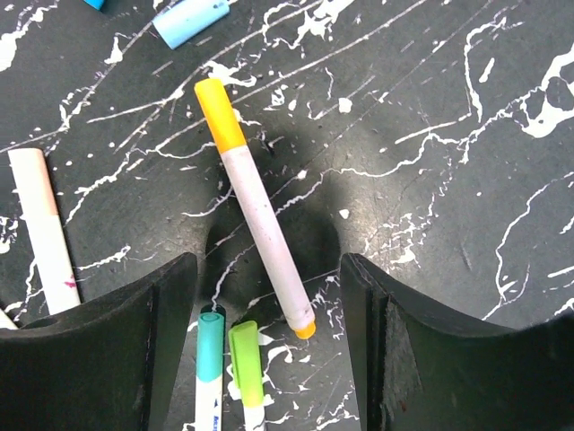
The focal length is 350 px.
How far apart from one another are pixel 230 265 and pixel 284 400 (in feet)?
0.251

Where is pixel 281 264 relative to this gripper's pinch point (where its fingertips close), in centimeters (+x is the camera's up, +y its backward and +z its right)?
(-0.4, -1.1, 0.5)

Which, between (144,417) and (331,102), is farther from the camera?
(331,102)

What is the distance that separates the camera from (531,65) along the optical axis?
0.154m

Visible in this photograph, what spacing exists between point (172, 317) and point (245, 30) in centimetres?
12.0

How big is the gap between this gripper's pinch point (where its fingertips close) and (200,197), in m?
0.043

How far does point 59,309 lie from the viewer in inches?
6.40

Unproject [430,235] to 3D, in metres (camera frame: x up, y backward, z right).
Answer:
(-0.008, -0.166, 0.067)

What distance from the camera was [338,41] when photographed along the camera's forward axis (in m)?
0.152

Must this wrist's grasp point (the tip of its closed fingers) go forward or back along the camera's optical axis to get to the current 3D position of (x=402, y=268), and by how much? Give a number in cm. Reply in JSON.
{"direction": "forward", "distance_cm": 2.0}

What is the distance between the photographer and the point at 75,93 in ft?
0.505

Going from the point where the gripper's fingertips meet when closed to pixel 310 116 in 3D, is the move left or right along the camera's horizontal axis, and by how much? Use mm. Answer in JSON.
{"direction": "right", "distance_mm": 18}

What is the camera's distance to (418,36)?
0.498 ft

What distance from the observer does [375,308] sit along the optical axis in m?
0.096

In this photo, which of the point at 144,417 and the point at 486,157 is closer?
the point at 144,417

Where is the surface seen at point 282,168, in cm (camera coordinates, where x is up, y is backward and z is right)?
(2.3, -16.0, -0.3)

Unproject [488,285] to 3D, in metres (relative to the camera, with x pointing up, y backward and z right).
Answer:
(-0.033, -0.171, 0.098)

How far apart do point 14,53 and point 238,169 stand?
10.9 centimetres

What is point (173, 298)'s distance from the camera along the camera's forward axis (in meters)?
0.113

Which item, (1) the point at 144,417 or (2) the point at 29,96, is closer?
(1) the point at 144,417

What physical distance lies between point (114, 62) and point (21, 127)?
5.2cm

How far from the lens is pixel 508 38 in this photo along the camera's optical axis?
0.152 metres

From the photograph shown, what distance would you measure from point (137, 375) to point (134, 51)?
0.132 metres

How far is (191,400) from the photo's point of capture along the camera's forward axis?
0.179 m

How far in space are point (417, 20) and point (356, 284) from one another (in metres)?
0.117
